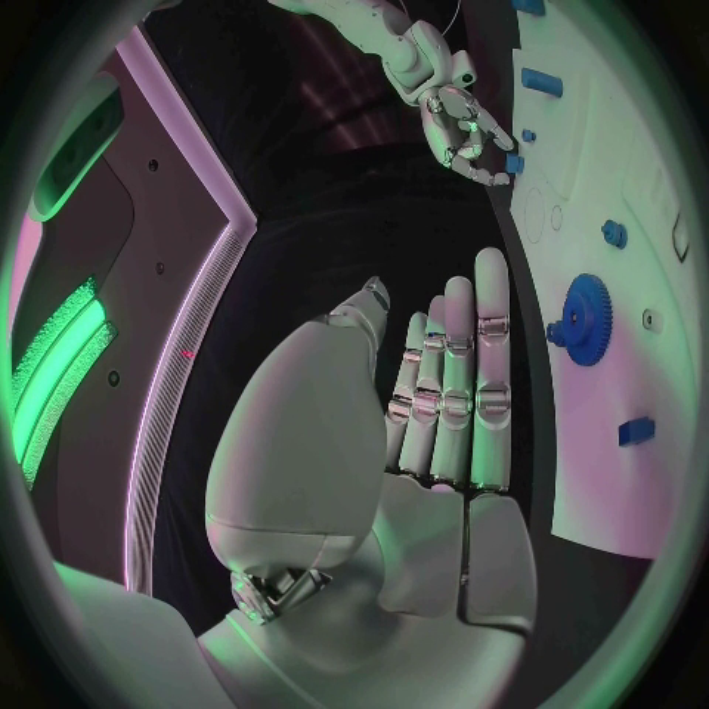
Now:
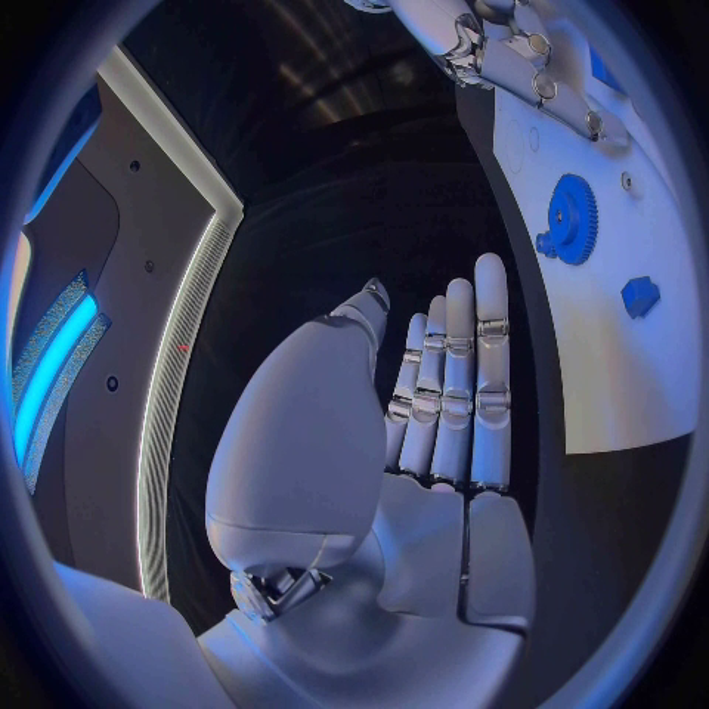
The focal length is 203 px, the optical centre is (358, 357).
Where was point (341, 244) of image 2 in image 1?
[351, 275]
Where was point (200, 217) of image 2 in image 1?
[213, 226]
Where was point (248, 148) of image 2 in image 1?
[266, 163]
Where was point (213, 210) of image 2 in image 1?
[227, 220]
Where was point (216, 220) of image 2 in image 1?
[229, 231]
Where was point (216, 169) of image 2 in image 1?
[233, 179]
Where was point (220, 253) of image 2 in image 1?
[231, 264]
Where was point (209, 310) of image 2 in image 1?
[215, 320]
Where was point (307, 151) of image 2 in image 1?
[324, 174]
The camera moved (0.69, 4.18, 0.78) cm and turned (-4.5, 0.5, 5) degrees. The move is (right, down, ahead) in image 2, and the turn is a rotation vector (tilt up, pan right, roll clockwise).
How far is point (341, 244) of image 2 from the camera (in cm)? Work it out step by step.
Match in image 1: (351, 275)
Lens distortion: too large to triangulate
Estimated depth ≈ 80.0 cm
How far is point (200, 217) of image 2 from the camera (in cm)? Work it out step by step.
Match in image 1: (213, 226)
Lens distortion: too large to triangulate
Estimated depth ≈ 97.4 cm
